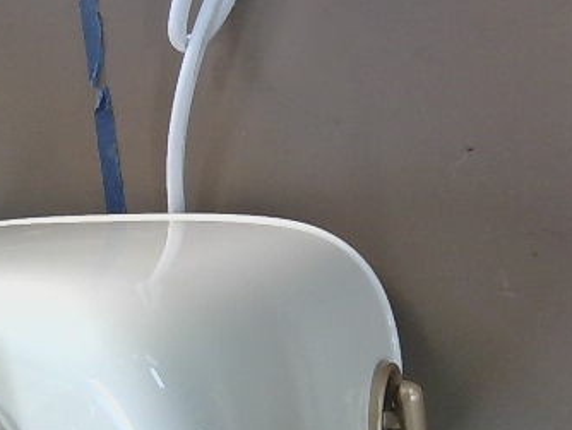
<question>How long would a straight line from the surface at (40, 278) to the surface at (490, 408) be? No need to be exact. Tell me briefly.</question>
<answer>Straight line: 18 cm.</answer>
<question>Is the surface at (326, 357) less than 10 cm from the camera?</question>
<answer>no</answer>
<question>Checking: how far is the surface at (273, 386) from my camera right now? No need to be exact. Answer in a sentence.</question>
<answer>The depth is 20 cm.</answer>
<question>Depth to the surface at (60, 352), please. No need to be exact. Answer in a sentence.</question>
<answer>The surface at (60, 352) sits about 17 cm away.</answer>
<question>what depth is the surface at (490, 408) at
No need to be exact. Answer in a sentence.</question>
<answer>The camera is 30 cm from the surface at (490, 408).</answer>
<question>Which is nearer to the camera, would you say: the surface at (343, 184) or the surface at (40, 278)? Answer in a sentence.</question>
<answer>It looks like the surface at (40, 278) is nearer.</answer>
